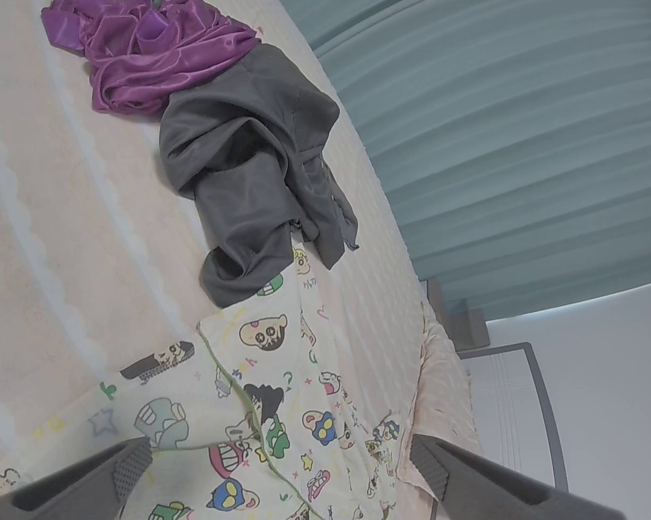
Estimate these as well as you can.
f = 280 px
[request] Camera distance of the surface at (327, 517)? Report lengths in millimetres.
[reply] 268 millimetres
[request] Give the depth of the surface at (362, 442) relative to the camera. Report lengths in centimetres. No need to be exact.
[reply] 37 centimetres
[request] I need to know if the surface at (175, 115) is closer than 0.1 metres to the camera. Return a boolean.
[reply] false
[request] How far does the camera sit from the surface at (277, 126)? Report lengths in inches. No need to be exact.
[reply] 11 inches
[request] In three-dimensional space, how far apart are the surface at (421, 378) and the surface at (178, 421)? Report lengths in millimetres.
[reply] 771 millimetres
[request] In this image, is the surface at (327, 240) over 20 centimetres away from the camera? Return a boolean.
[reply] true
